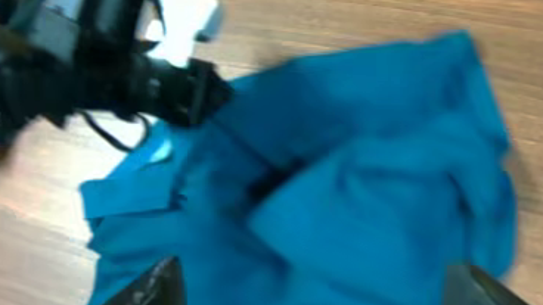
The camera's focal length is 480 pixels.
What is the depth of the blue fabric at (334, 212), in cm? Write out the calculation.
Physical size ≈ 41.9 cm
Opposite edges: (97, 251), (509, 184)
Size in pixels = √((509 - 97)² + (251 - 184)²) = 417 px
Depth = focal length · physical size / size in pixels = 480 · 41.9 / 417 = 48.2 cm
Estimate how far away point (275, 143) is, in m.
0.525
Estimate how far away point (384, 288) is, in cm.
41.7
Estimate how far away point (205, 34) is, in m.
0.469
